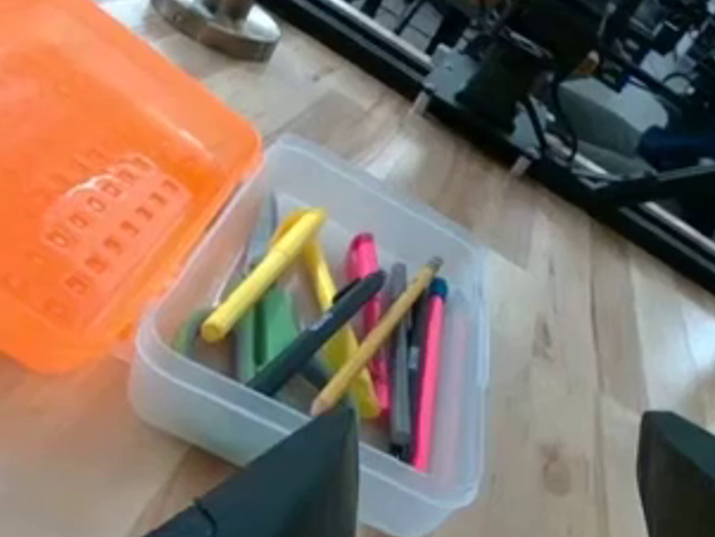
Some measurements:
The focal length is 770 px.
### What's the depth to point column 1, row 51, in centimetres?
Approx. 38.4 centimetres.

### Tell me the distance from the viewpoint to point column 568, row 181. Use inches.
Approx. 28.1 inches.

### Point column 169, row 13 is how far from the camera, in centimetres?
Approx. 57.5 centimetres.

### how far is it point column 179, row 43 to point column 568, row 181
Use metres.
Approx. 0.364 metres.

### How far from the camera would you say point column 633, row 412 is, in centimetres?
Approx. 45.1 centimetres.

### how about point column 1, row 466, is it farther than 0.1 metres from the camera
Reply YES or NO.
YES.

